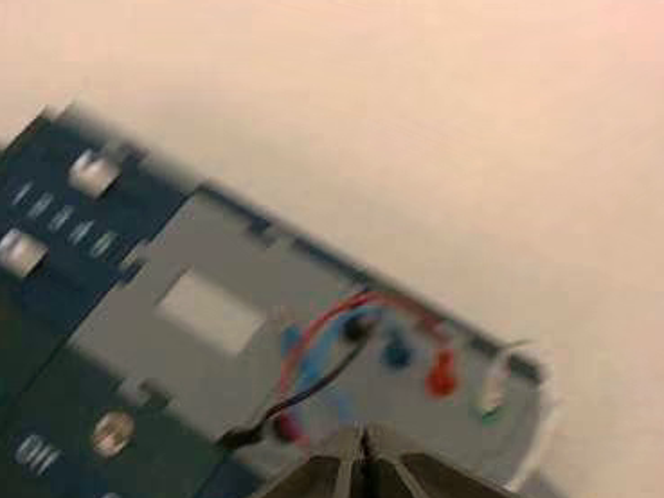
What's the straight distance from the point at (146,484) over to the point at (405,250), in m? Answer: 0.222 meters.
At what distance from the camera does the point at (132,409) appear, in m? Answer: 0.341 meters.
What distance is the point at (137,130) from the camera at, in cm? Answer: 53.7 centimeters.
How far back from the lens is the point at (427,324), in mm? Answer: 353 millimeters.
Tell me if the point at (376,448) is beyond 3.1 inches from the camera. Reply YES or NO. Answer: YES.
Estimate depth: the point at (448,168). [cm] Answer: 50.5 centimeters.
